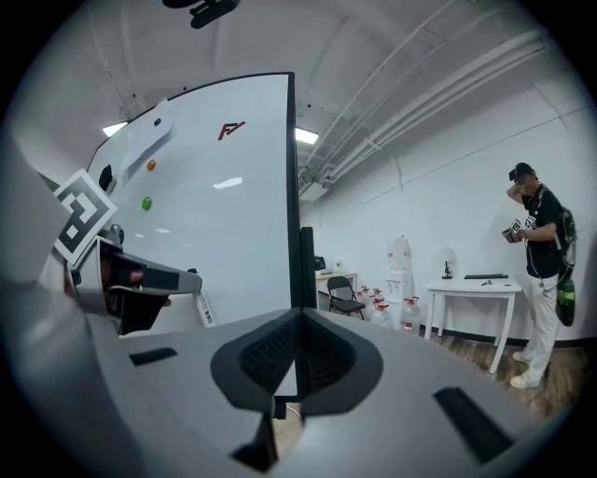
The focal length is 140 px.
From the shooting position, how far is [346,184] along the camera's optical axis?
324.3 cm

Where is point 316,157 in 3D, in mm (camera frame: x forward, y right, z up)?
(2895, 353, 1819)

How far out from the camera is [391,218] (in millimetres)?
2157

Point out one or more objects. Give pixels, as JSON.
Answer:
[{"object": "white table", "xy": [471, 284]}]

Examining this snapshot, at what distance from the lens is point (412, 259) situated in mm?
1776

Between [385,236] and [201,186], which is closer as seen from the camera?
[201,186]

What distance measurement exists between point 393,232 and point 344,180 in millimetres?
1878

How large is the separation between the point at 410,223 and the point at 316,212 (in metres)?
2.95

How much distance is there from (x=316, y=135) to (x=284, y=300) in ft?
7.62

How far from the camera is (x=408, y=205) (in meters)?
1.87

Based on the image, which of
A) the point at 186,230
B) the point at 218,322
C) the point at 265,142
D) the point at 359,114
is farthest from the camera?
the point at 359,114

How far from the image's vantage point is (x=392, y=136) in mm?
1628

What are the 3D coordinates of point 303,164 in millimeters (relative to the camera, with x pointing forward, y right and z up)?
(3042, 62, 1704)

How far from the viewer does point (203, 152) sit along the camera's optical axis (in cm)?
25.2

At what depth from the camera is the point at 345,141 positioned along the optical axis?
7.728 feet

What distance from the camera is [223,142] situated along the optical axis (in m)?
0.26

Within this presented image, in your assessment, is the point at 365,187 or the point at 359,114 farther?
the point at 365,187

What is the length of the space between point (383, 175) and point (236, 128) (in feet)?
9.21
